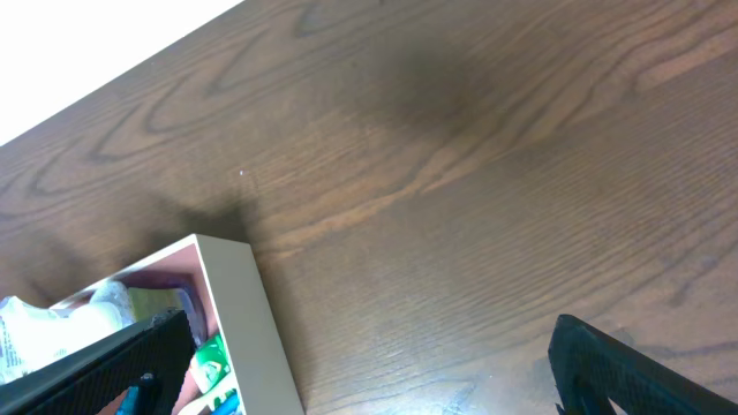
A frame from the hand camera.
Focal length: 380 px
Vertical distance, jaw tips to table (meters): 0.276
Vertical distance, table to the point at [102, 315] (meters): 0.121
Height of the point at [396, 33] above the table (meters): 0.000
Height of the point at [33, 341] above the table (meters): 0.159
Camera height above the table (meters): 0.372
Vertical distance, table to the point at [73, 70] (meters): 0.038
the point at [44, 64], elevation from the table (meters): 0.063
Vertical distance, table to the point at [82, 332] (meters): 0.133
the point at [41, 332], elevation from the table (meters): 0.156
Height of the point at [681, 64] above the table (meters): 0.000
